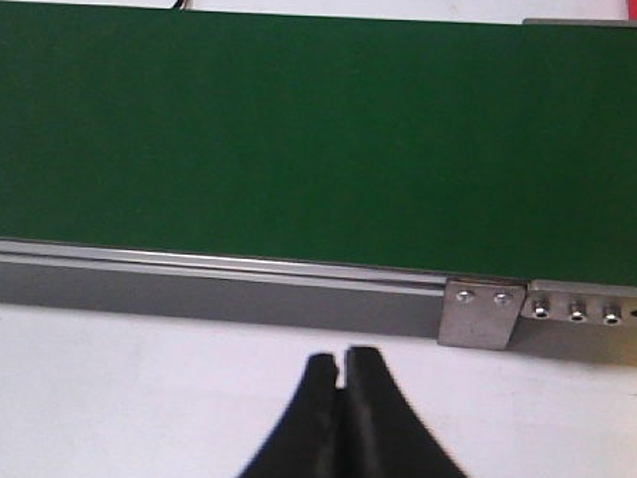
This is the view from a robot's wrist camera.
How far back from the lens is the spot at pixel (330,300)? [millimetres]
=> 325 millimetres
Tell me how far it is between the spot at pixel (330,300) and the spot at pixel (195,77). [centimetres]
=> 13.4 centimetres
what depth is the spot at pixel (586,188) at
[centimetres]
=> 30.7 centimetres
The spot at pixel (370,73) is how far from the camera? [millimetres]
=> 350 millimetres
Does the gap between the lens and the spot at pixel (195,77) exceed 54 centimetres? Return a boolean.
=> false
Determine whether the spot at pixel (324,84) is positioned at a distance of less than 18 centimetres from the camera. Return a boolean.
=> false
